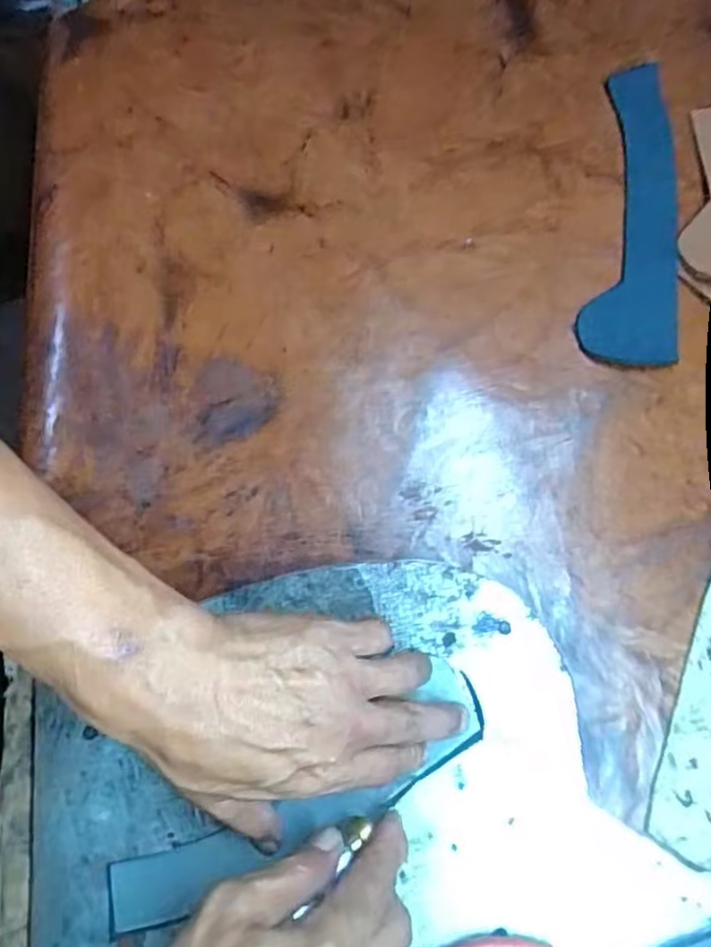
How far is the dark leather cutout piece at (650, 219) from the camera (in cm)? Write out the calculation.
Edges: (629, 68), (625, 368)
Actual size ≈ 19.1 cm
Size in the image = √((629 - 625)² + (368 - 68)²) = 300 px
Focal length ≈ 670 px
Depth = focal length × actual size / size in the image = 670 × 19.1 / 300 = 42.7 cm
